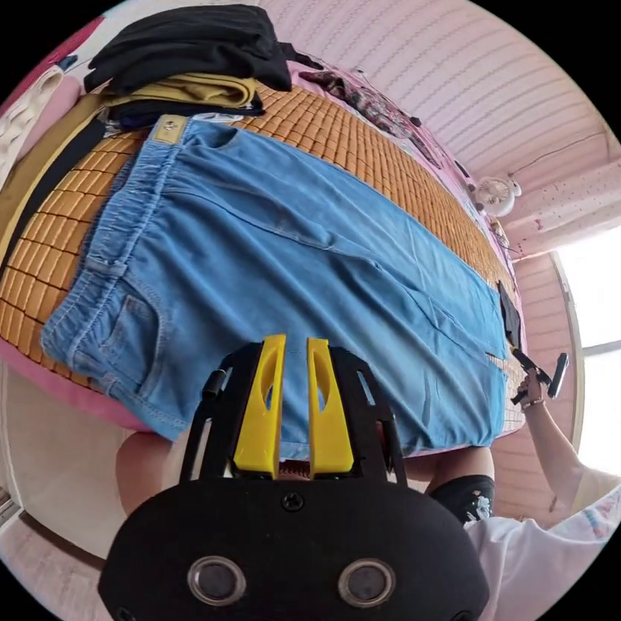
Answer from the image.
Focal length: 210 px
The image puts the spot at pixel (x=243, y=416) at a depth of 0.07 m.
Seen from the camera, the spot at pixel (x=449, y=428) lies at a depth of 0.32 m.
The spot at pixel (x=453, y=371) lies at roughly 0.35 m from the camera.
From where the picture was taken, the spot at pixel (x=380, y=339) is about 0.28 m away.
The estimated depth of the spot at pixel (x=464, y=190) from the camera is 0.94 m.
The real-world distance between the spot at pixel (x=449, y=428) and the spot at pixel (x=337, y=460) is approximately 0.42 m.
The spot at pixel (x=399, y=370) lies at roughly 0.28 m from the camera.
Looking through the camera, the spot at pixel (x=337, y=460) is about 0.06 m away.
